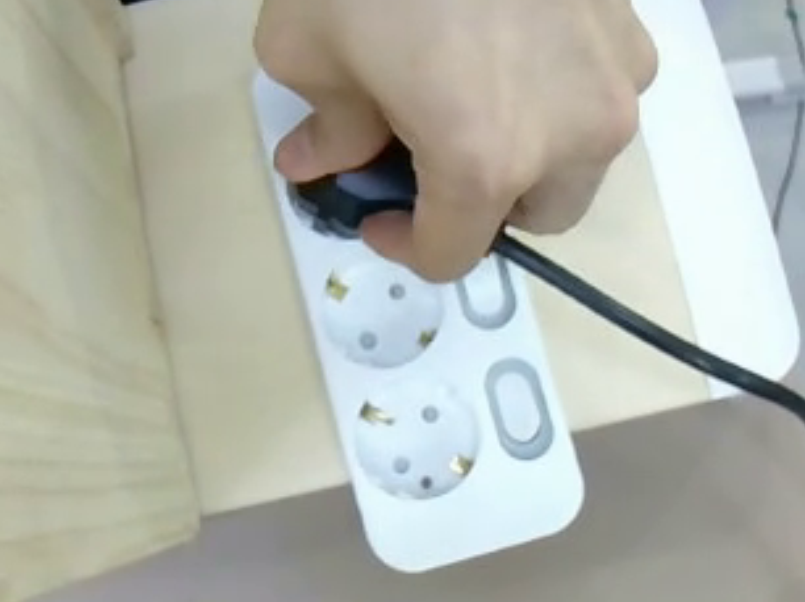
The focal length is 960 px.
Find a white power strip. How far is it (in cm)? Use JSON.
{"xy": [438, 382], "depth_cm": 29.2}
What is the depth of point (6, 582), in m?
0.150
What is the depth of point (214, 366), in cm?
33.1
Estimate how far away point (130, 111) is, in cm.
33.2
